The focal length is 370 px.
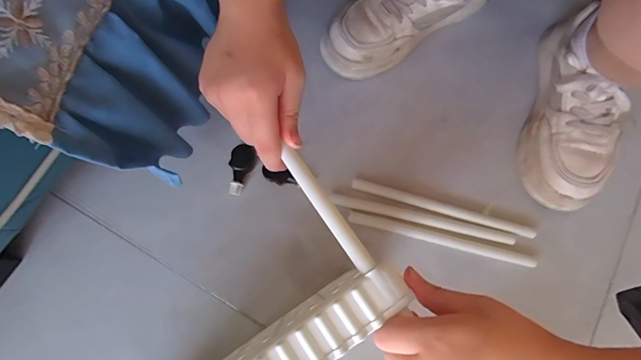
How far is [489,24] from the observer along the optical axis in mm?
543

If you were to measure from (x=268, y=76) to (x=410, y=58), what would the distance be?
0.321 meters

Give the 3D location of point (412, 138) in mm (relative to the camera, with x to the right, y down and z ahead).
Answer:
(121, -55, 493)

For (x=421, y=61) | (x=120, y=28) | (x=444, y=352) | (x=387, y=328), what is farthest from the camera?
(x=421, y=61)

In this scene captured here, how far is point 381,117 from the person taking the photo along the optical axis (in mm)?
494

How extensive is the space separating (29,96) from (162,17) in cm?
15.4

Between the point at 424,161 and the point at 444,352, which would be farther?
the point at 424,161

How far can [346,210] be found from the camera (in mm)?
469

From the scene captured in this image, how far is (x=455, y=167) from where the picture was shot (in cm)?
48.4

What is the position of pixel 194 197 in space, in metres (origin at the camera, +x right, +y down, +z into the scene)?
(-0.153, 0.021, 0.454)

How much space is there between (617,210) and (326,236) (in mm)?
376

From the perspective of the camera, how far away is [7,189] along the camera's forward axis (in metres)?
0.344

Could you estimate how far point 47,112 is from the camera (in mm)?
273

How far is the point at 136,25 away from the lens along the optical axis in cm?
34.0

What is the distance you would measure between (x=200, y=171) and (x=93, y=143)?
0.161 m

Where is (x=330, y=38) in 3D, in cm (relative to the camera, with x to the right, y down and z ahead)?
(1.2, -18.2, 47.8)

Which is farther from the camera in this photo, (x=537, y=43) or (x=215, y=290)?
(x=537, y=43)

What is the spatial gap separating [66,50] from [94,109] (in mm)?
47

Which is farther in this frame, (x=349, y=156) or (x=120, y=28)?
(x=349, y=156)

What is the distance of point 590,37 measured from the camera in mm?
399

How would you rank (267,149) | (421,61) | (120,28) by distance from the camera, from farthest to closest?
(421,61) > (120,28) > (267,149)

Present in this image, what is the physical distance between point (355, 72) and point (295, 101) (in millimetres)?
228

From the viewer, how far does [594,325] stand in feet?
1.429
